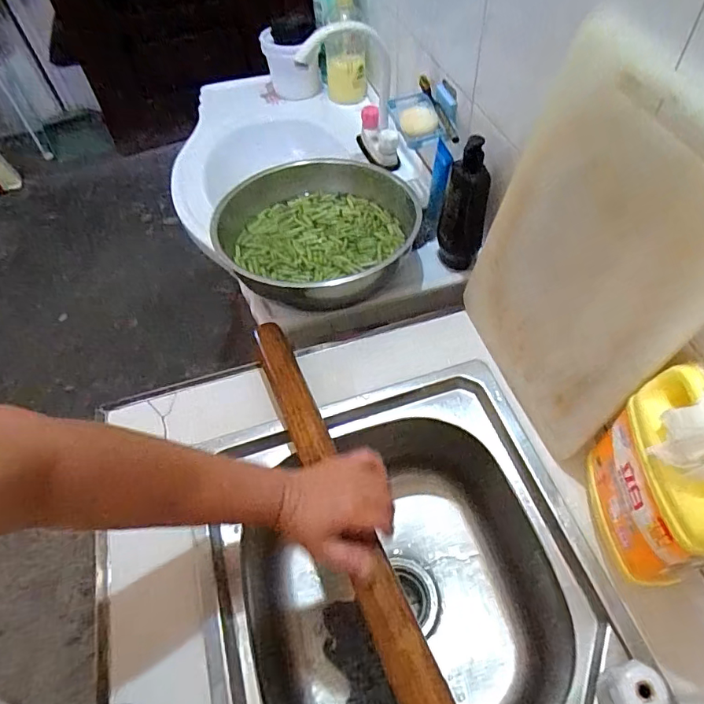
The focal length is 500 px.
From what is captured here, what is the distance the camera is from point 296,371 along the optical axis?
0.64 metres

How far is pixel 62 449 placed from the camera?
376 mm

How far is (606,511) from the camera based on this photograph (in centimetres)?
50.0

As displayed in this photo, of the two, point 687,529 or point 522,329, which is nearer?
point 687,529

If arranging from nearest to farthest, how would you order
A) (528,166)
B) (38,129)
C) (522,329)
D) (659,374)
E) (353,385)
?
(659,374) < (528,166) < (522,329) < (353,385) < (38,129)

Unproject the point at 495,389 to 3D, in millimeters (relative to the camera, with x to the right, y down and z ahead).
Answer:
(195, 49, 651)

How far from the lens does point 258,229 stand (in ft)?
2.77

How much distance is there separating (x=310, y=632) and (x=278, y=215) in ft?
2.07

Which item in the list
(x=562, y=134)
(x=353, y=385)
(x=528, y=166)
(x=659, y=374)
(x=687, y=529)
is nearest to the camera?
(x=687, y=529)

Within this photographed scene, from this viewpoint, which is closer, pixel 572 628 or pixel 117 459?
pixel 117 459

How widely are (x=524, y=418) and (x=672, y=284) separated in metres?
0.27

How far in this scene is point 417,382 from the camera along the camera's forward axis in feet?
2.18

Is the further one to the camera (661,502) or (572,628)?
(572,628)

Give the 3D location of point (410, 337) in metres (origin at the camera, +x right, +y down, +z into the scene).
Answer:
(0.089, -0.022, 0.716)

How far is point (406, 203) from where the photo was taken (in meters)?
0.84

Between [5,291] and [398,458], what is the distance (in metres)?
1.90

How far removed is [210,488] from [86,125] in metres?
2.36

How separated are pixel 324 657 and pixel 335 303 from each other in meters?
0.46

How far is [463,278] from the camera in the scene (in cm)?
79.5

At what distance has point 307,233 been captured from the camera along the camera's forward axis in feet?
2.71

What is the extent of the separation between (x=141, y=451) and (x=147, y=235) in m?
1.87

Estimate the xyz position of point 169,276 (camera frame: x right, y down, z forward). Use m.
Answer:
(-0.699, -0.301, 2.002)

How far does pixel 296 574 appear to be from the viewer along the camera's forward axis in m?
0.70
